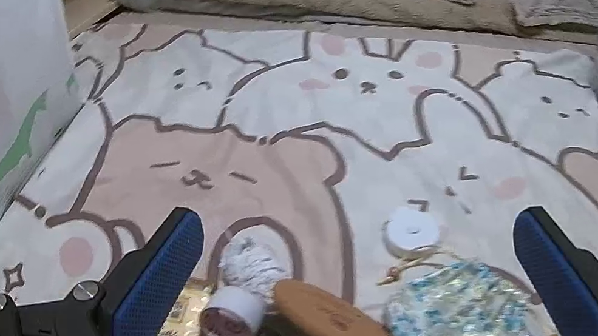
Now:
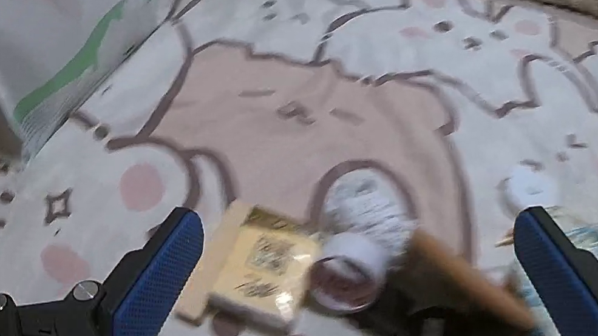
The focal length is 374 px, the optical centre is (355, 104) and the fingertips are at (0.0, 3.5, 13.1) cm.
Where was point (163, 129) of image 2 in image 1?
[89, 205]
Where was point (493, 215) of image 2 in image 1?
[375, 256]
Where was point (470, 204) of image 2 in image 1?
[352, 249]
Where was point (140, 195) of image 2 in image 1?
[76, 263]
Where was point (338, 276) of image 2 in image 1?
[231, 321]
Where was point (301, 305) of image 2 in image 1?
out of view
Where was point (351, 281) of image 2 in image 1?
[240, 326]
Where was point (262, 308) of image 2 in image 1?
out of view
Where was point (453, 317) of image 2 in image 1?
out of view
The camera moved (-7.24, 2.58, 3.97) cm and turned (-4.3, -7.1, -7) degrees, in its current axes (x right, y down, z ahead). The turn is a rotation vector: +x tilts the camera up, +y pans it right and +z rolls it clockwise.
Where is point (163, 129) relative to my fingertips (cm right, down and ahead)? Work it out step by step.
Match in image 1: (89, 205)
Lens distortion: too large to triangulate
Depth ≈ 30.6 cm
Right of the camera ≈ -17.3 cm
Down from the camera ≈ 2.2 cm
From the fingertips = (right, down, depth) − fingertips = (-17.3, 2.2, 30.6) − (0.0, 3.5, 13.1) = (-17.3, -1.3, 17.5) cm
Between the fingers? no
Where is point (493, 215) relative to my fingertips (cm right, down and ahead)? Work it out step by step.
Match in image 1: (375, 256)
Lens distortion: too large to triangulate
Depth ≈ 28.6 cm
Right of the camera ≈ 11.5 cm
Down from the camera ≈ 9.2 cm
From the fingertips = (right, down, depth) − fingertips = (11.5, 9.2, 28.6) − (0.0, 3.5, 13.1) = (11.5, 5.7, 15.5) cm
Between the fingers? no
